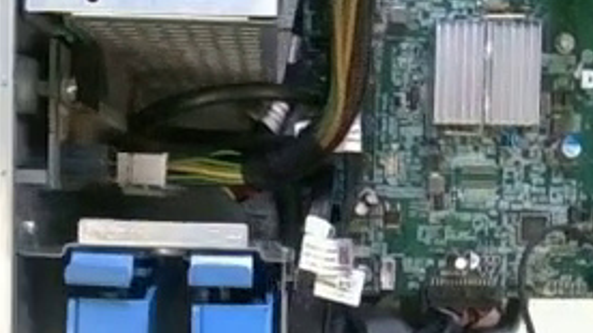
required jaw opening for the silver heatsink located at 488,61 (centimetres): 4.3
